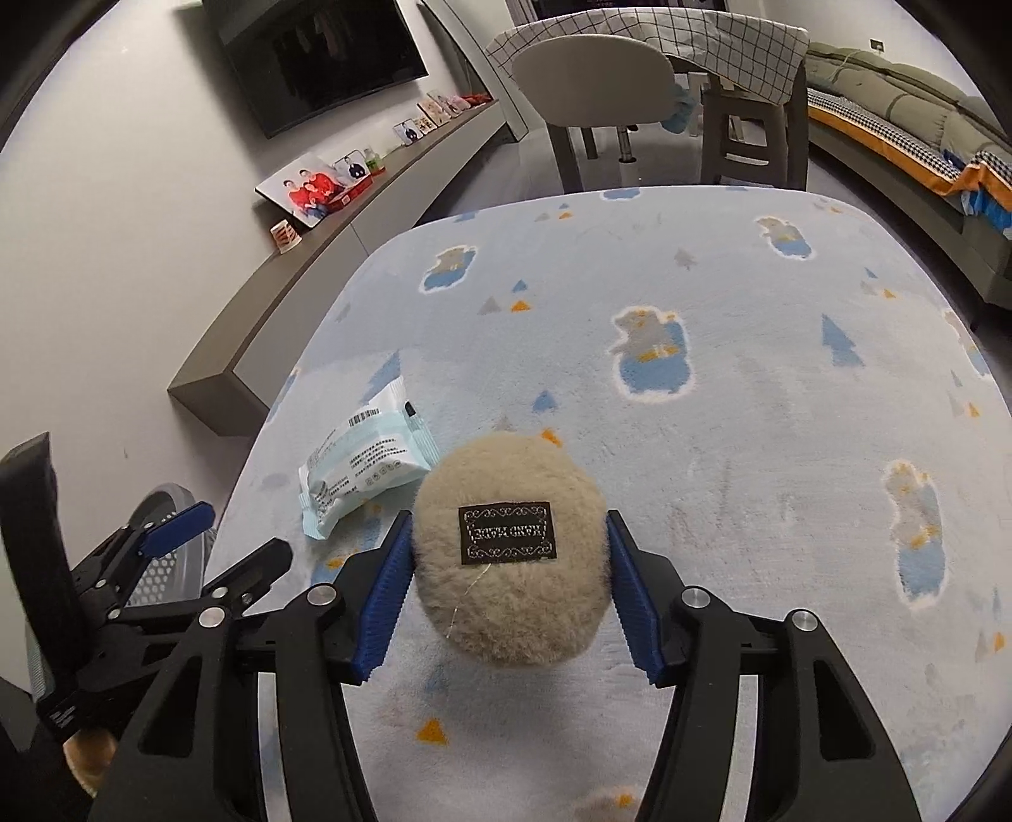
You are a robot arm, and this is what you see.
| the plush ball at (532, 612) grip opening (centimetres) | 5.5 |
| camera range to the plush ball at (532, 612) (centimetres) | 9.5 |
